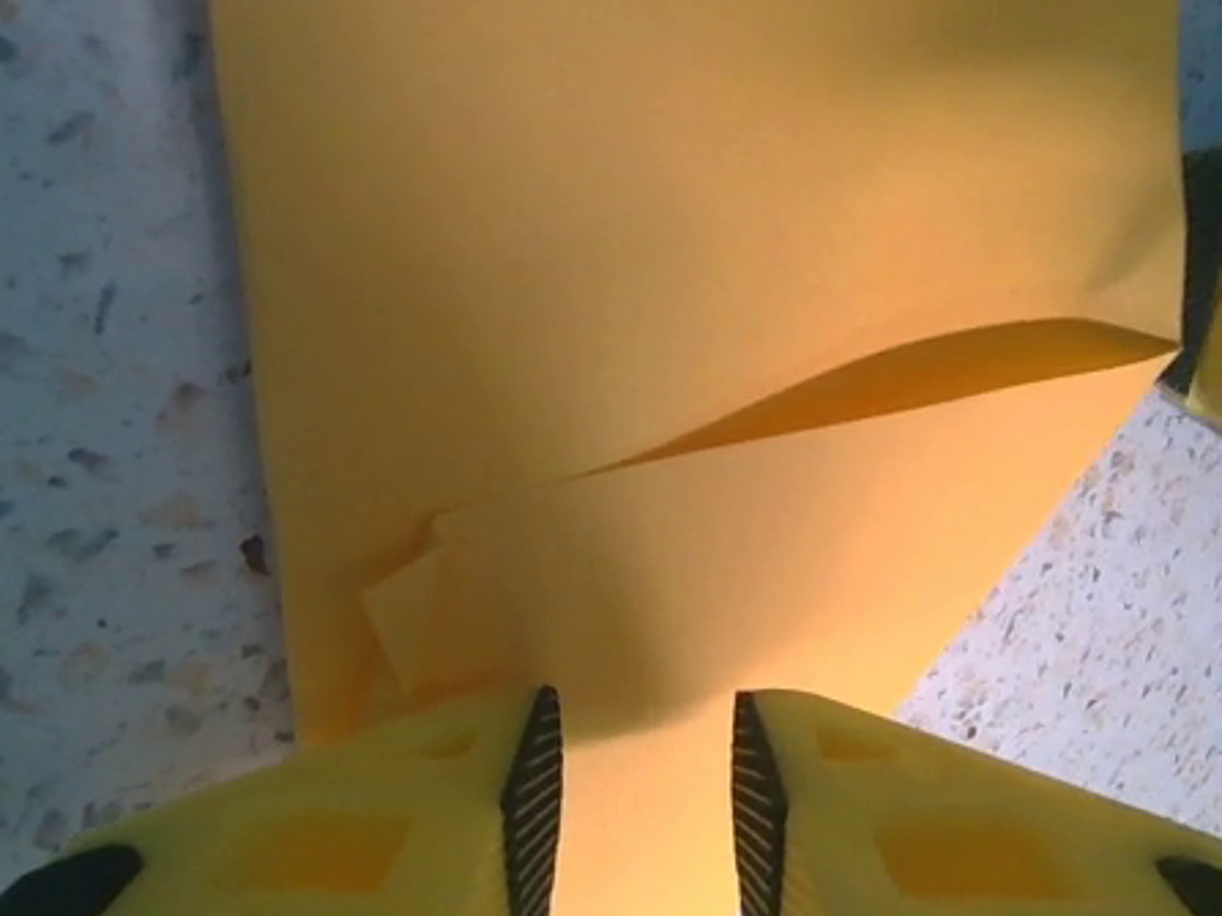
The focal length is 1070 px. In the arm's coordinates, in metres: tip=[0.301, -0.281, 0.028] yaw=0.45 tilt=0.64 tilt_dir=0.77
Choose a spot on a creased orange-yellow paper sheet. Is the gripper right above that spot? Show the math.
Creased orange-yellow paper sheet: pixel (701, 50)
Going straight down, the gripper lands at: (599, 697)
Gap right in the image ≈ 0.011 m
Gap up in the image ≈ 0.058 m
Image right, in the arm's axes = (cos(yaw), sin(yaw)) = (cos(0.45), sin(0.45)) = (0.900, 0.435)
Image up, in the arm's axes = (-sin(yaw), cos(yaw)) = (-0.435, 0.900)
Move = gap right * image right + gap up * image up = 0.011 * (0.900, 0.435) + 0.058 * (-0.435, 0.900) = (-0.015, 0.057) m
Target = tip + move = (0.301, -0.281) + (-0.015, 0.057) = (0.286, -0.224) m
Distance to move = sqrt((-0.015)^2 + 0.057^2) = 0.059 m
Lined up (within 0.02 m)? 0.059 >= 0.02, so no
